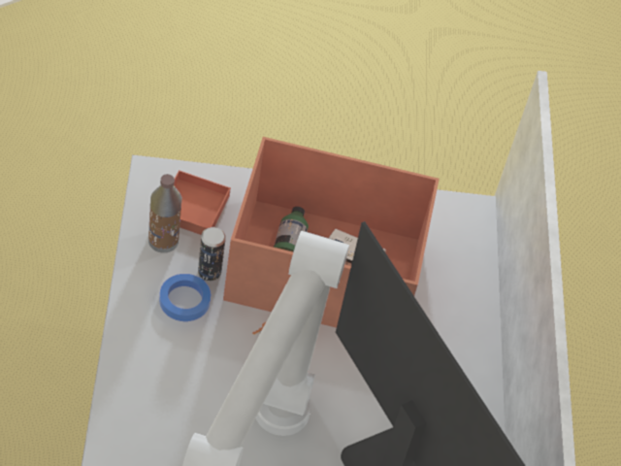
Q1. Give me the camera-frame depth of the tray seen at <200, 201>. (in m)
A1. 3.36

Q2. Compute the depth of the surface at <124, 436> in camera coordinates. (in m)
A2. 2.97

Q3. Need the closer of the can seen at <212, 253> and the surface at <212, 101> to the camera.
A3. can seen at <212, 253>

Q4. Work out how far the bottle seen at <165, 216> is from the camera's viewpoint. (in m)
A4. 3.15

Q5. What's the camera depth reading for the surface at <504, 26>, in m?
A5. 4.80

